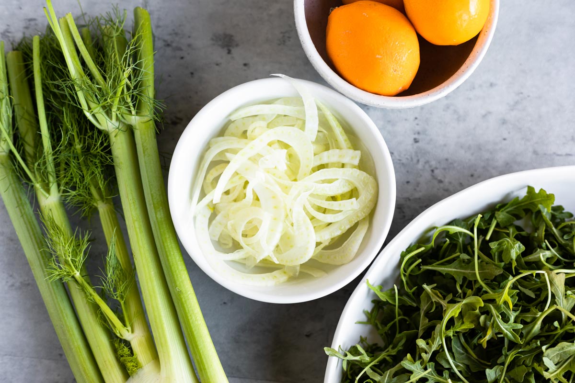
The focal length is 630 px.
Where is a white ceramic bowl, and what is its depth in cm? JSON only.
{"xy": [214, 127], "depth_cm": 44.9}
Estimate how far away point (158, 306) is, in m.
0.457
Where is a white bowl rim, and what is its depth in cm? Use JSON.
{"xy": [378, 234], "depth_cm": 42.2}
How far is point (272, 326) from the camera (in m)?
0.499
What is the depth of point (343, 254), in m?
0.436
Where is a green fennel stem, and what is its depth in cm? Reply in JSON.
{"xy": [122, 256], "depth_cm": 47.5}
